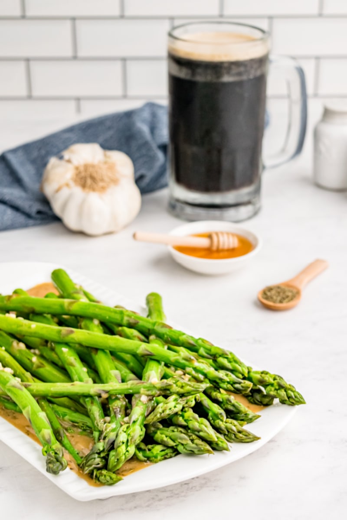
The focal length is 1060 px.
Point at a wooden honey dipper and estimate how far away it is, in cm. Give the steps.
Location: (192, 241)
Endpoints: (132, 237), (237, 242)
Apparent size = √((237 − 132)² + (242 − 237)²) = 105 px
Physical size ≈ 7.7 cm
Depth = focal length × physical size ÷ apparent size = 1060 × 7.7 ÷ 105 = 77.7 cm
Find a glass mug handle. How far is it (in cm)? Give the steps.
Location: (294, 111)
Endpoints: (287, 161), (293, 59)
Apparent size = √((293 − 287)² + (161 − 59)²) = 102 px
Physical size ≈ 8.7 cm
Depth = focal length × physical size ÷ apparent size = 1060 × 8.7 ÷ 102 = 90.4 cm
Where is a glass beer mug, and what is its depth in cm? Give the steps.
Location: (224, 119)
Endpoints: (216, 217), (232, 22)
Apparent size = √((232 − 216)² + (217 − 22)²) = 196 px
Physical size ≈ 14.9 cm
Depth = focal length × physical size ÷ apparent size = 1060 × 14.9 ÷ 196 = 80.6 cm
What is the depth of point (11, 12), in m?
1.105
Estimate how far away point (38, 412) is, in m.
0.582
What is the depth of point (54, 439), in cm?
57.1
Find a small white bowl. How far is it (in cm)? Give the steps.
Location: (208, 262)
Endpoints: (167, 246), (260, 247)
Apparent size = √((260 − 167)² + (247 − 246)²) = 93 px
Physical size ≈ 6.6 cm
Depth = focal length × physical size ÷ apparent size = 1060 × 6.6 ÷ 93 = 75.2 cm
